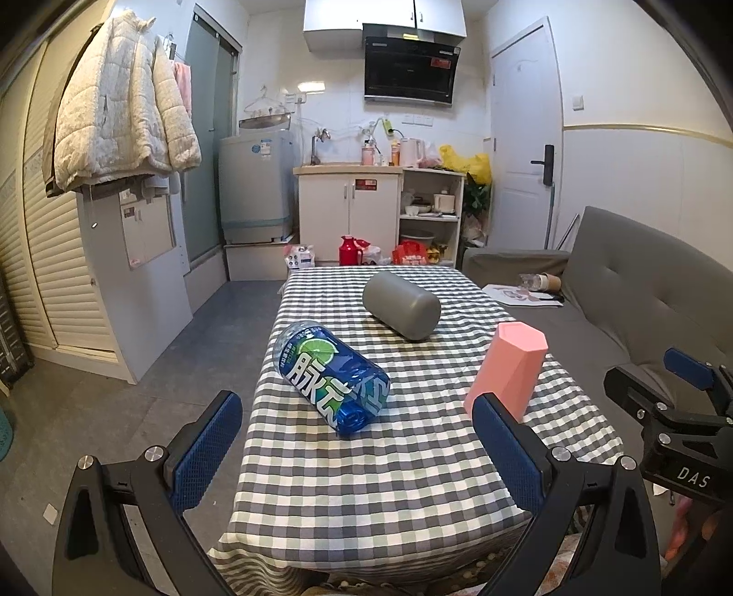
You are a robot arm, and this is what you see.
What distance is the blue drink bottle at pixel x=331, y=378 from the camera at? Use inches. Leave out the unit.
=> 8.8
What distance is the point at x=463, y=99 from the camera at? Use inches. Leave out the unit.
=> 69.7
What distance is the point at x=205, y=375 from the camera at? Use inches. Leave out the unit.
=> 41.2
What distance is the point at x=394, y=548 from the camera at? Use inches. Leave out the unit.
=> 5.7
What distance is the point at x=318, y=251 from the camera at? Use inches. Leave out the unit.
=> 79.5
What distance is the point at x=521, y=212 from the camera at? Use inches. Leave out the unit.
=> 62.5
